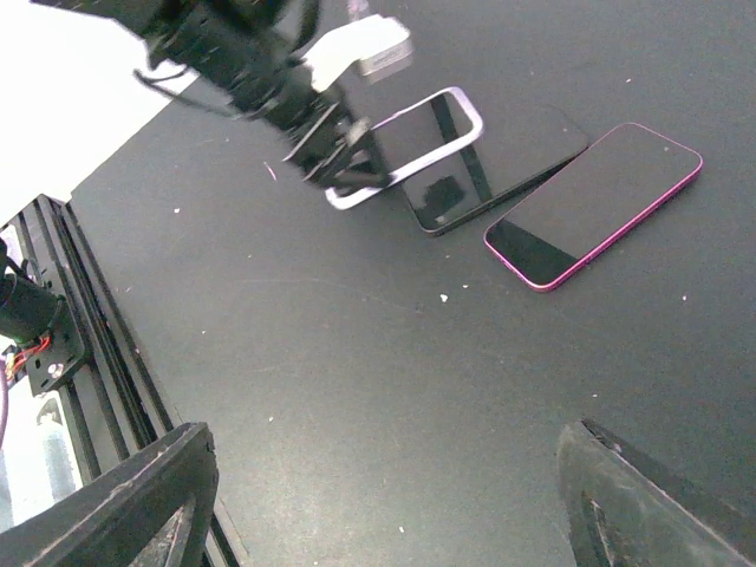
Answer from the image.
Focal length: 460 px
[request] gripper needs to line up with the pink-rimmed phone at (579, 213). which way should it move sideways, left or right?
[reply] right
[request] Does a 0.09 m forward stroke of the gripper leave the fingertips short of the pink-cased phone at (541, 286)?
[reply] Yes.
[request] Looking at the picture, is the dark phone at (528, 142) to the right or to the left of the fingertips?
[reply] right
[request] Where the pink-cased phone at (541, 286) currently is, that's where the pink-rimmed phone at (579, 213) should go; what's the move in the camera's left/right, up/down and forward/back directions? Measure in metres. Use signs: + is right and down and forward.
[reply] [-0.033, +0.053, -0.015]
[request] Quick one: down or up in the image to get the gripper clear of the dark phone at (528, 142)?
[reply] down
